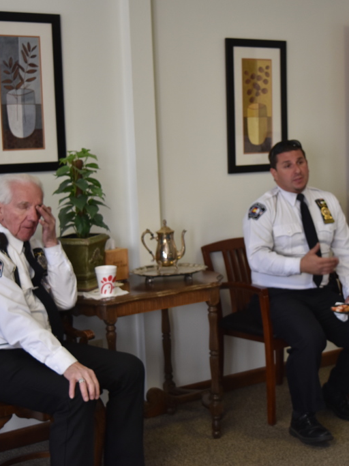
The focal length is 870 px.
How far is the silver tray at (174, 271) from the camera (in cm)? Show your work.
Endpoints: (132, 272), (206, 268)
Actual size ≈ 34.8 cm
Apparent size = √((206 - 132)² + (272 - 268)²) = 74 px
Distance = focal length × actual size / apparent size = 870 × 34.8 / 74 = 409.1 cm
